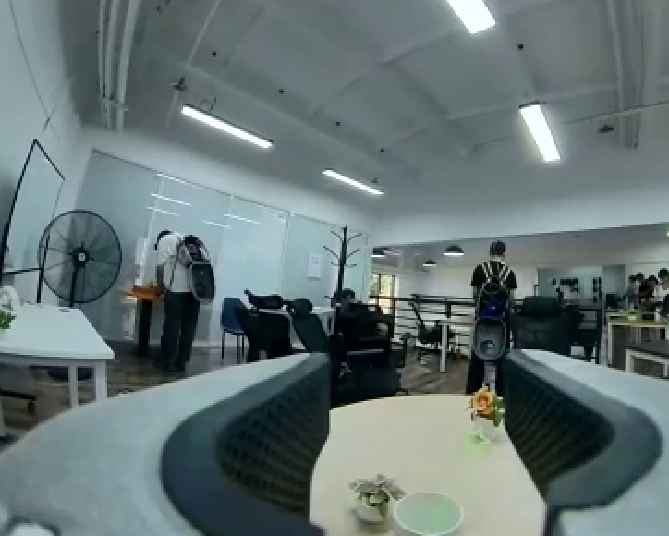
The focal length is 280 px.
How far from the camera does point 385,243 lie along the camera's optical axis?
6240mm

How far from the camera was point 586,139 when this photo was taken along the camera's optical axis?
112.18 inches

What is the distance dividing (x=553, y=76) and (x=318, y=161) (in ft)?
14.722

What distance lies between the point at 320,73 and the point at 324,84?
0.768ft

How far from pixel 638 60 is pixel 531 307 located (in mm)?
2980

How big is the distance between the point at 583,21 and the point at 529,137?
2.297 metres

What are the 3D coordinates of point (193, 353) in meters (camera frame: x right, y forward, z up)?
(-1.998, 3.979, -1.207)

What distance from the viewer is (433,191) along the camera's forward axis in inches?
210.56

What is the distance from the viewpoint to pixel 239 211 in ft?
15.713

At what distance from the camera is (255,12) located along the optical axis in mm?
2360

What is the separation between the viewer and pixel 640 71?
1.322 metres

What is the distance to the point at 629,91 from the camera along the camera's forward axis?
65.78 inches

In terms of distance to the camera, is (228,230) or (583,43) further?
(228,230)

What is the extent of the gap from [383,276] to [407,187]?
2072mm

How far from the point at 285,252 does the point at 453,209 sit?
3.290 metres

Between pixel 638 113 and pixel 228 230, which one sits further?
pixel 228 230

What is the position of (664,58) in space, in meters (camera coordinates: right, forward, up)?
(3.245, 1.026, 2.138)

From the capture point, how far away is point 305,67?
3.153m

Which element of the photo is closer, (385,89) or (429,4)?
(429,4)

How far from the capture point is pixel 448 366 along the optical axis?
4.077m

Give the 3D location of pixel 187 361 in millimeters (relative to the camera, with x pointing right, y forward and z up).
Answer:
(-1708, 3247, -1075)

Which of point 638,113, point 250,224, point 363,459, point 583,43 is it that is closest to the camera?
point 363,459

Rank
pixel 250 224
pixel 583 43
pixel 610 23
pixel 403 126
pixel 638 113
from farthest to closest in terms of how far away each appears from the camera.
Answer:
pixel 250 224, pixel 403 126, pixel 638 113, pixel 583 43, pixel 610 23
